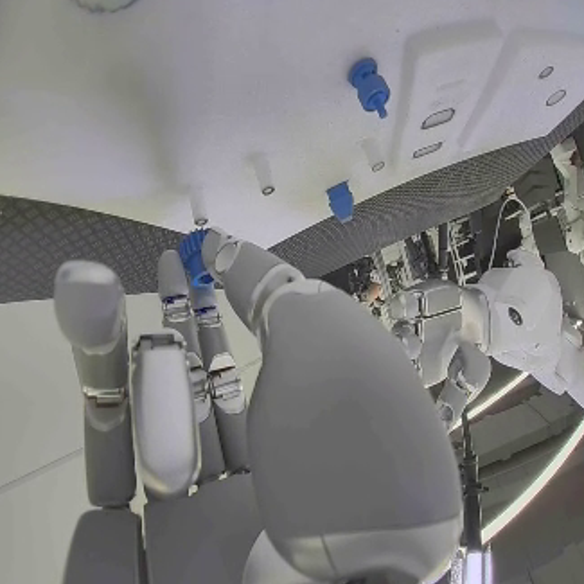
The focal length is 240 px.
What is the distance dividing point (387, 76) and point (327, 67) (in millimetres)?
33

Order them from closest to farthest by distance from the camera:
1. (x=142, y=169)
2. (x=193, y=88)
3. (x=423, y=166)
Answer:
(x=193, y=88)
(x=142, y=169)
(x=423, y=166)

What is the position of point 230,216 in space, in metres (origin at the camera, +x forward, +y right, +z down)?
(0.182, -0.046, -0.047)

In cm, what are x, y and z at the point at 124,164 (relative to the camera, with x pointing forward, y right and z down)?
(9.0, -7.4, -4.9)

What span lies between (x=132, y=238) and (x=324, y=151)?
0.140m

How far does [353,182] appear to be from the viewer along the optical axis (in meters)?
0.203

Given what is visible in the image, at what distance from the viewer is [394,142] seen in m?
0.158

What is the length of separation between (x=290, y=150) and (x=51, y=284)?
19.9cm

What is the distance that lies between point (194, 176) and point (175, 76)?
0.059 meters

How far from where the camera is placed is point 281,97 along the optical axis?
0.098m

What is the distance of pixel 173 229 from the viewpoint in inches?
6.42

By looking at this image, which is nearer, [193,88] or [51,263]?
[193,88]

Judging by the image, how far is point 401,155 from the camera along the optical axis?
177 mm

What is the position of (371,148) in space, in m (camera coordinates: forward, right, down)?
(0.159, 0.056, -0.081)

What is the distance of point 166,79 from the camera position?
67 millimetres

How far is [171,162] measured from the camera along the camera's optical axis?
105 mm

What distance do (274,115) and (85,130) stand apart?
81 millimetres

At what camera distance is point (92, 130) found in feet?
0.218

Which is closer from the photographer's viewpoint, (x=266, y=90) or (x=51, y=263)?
(x=266, y=90)

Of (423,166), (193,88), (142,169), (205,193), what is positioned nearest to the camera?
(193,88)

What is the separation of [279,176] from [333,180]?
0.170 ft

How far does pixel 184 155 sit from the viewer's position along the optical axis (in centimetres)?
10.5

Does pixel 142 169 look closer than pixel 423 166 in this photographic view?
Yes
